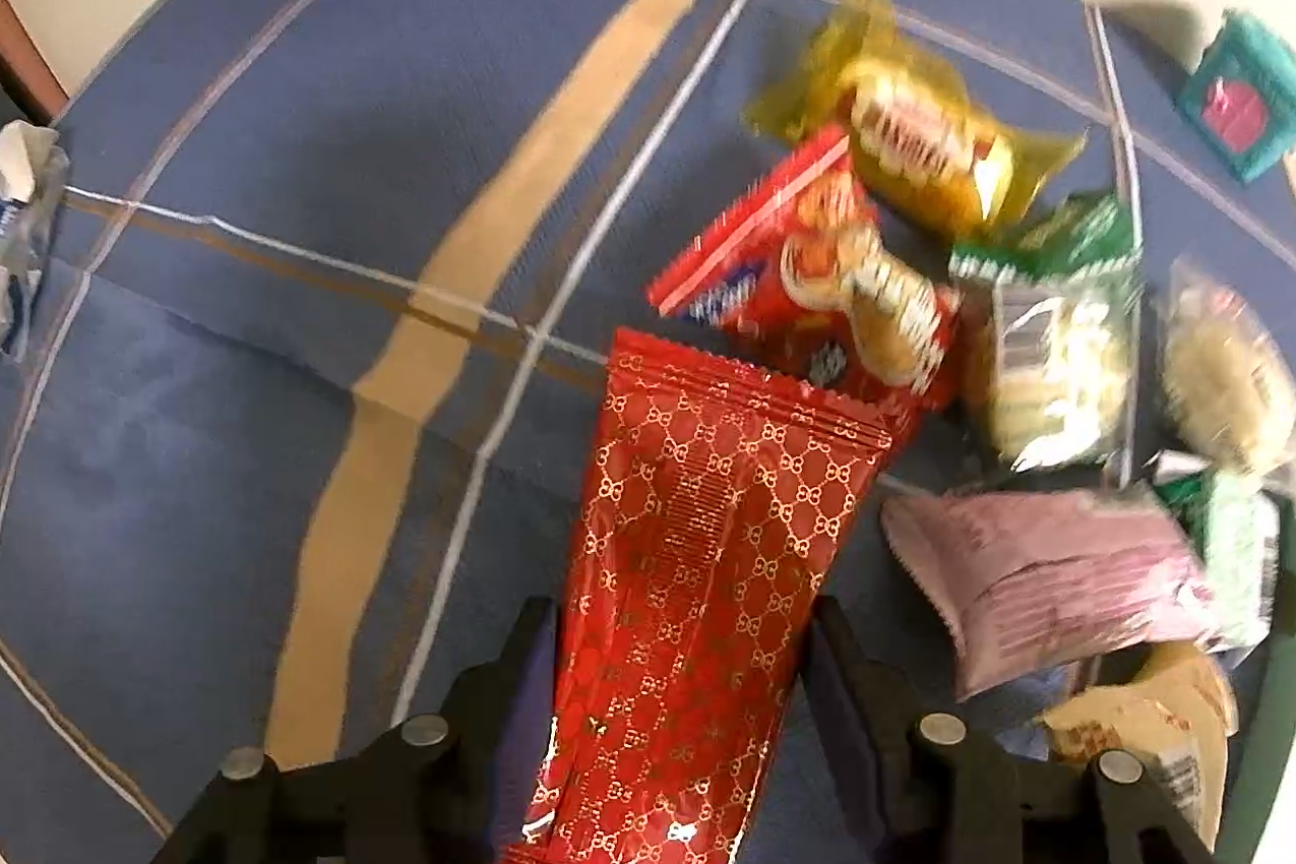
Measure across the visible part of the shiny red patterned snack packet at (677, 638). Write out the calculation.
Real span ≈ 4.4 cm
Opposite edges: (566, 607), (795, 671)
Span in pixels = sqrt((795 - 566)^2 + (671 - 607)^2) = 238 px
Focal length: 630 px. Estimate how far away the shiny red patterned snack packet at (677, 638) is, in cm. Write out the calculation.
Distance = focal length * real span / span in pixels = 630 * 4.4 / 238 = 11.6 cm
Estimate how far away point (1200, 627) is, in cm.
12.6
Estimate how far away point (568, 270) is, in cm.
18.5
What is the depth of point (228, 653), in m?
0.147
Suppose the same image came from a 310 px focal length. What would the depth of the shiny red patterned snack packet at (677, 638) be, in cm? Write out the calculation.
Distance = focal length * real span / span in pixels = 310 * 4.4 / 238 = 5.7 cm
